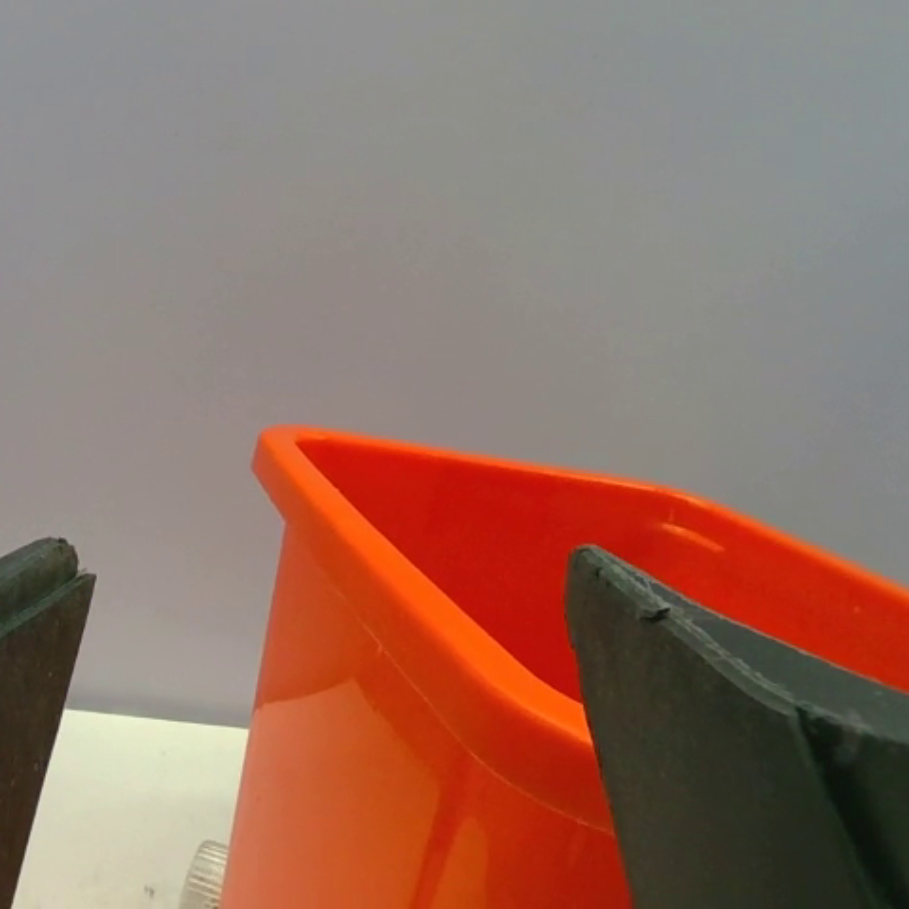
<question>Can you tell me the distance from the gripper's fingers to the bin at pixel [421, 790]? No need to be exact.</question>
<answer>~12 cm.</answer>
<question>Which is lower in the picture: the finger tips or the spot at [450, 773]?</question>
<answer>The spot at [450, 773].</answer>
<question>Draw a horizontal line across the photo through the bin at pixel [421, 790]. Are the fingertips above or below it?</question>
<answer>Above.</answer>
